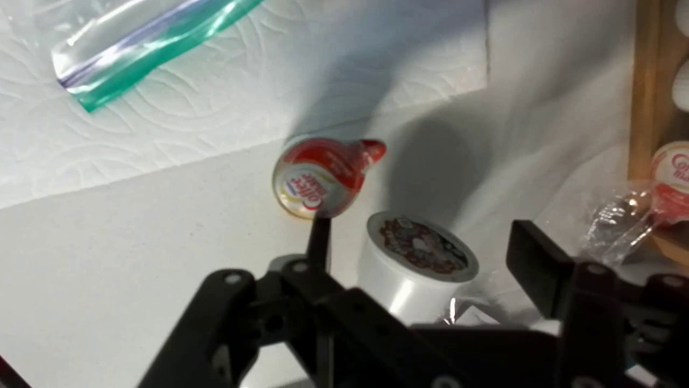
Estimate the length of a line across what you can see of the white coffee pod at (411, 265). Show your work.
Real span ≈ 4.2 cm
Endpoints: (366, 229), (451, 297)
Apparent span = √((451 − 366)² + (297 − 229)²) = 109 px
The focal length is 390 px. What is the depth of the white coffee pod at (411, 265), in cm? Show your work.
Distance from the camera = focal length × real span / apparent span = 390 × 4.2 / 109 = 15.0 cm
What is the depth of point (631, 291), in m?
0.12
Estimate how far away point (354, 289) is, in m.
0.10
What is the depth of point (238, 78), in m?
0.16
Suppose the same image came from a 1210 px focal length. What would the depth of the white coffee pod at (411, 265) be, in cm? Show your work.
Distance from the camera = focal length × real span / apparent span = 1210 × 4.2 / 109 = 46.6 cm
